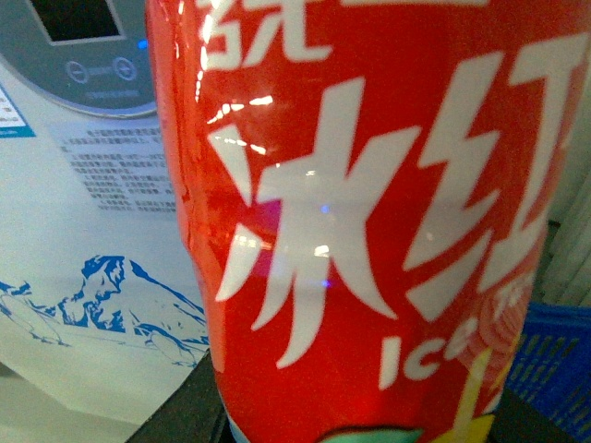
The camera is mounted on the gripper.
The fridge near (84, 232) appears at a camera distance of 28.2 cm.
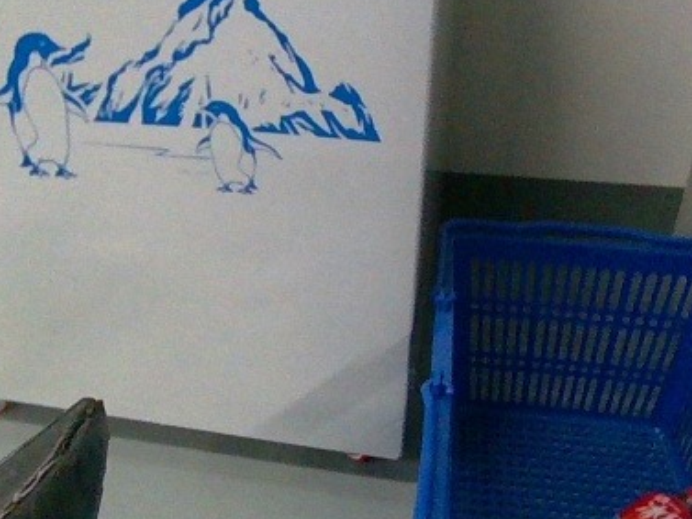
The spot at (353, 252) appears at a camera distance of 65.6 cm.
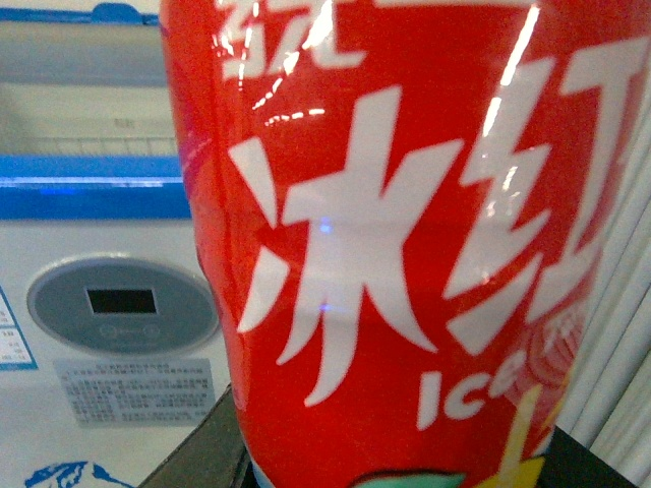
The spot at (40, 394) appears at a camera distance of 26.0 cm.
